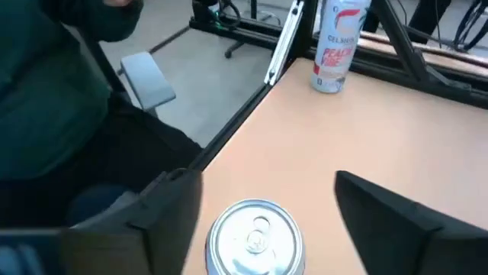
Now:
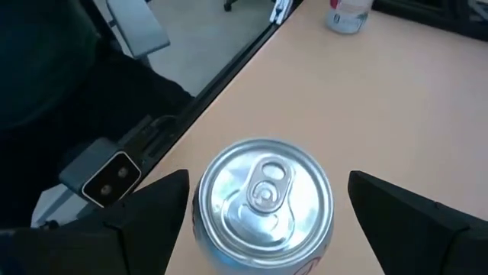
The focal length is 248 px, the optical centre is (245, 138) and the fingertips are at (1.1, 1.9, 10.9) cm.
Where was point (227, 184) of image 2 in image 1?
[229, 233]
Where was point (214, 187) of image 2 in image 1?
[220, 236]
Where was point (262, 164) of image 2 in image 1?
[254, 218]
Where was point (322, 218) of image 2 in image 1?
[295, 255]
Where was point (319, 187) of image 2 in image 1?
[293, 232]
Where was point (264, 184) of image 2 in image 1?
[255, 232]
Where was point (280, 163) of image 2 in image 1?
[266, 217]
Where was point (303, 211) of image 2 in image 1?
[281, 251]
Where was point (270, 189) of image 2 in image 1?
[259, 236]
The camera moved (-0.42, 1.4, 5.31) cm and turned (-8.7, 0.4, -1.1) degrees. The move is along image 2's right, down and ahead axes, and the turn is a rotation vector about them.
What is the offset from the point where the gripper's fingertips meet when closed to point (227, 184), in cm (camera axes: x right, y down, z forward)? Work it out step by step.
Same point in image 1: (229, 233)
Lens distortion: small
Corrected for the turn = (229, 233) rotated by (8.7, -0.4, 1.1) degrees = (227, 192)
Parallax in y = 192 - 184 = 8 px, too small to triangulate
Depth by eye ≈ 9.8 cm
Right of the camera = (x - centre x) · depth / focal length = (227 - 245) · 9.8 / 248 = -0.7 cm
Down from the camera = (y - centre y) · depth / focal length = (184 - 138) · 9.8 / 248 = 1.8 cm
From the fingertips = (right, down, depth) - fingertips = (-0.7, 1.8, 9.8) - (1.1, 1.9, 10.9) = (-1.8, -0.1, -1.1) cm
Between the fingers? yes
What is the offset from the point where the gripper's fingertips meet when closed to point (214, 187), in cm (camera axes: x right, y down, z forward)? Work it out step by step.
Same point in image 1: (220, 236)
Lens distortion: small
Corrected for the turn = (220, 236) rotated by (8.7, -0.4, 1.1) degrees = (218, 194)
Parallax in y = 194 - 187 = 7 px, too small to triangulate
Depth by eye ≈ 9.7 cm
Right of the camera = (x - centre x) · depth / focal length = (214 - 245) · 9.7 / 248 = -1.2 cm
Down from the camera = (y - centre y) · depth / focal length = (187 - 138) · 9.7 / 248 = 1.9 cm
From the fingertips = (right, down, depth) - fingertips = (-1.2, 1.9, 9.7) - (1.1, 1.9, 10.9) = (-2.3, 0.0, -1.2) cm
Between the fingers? maybe
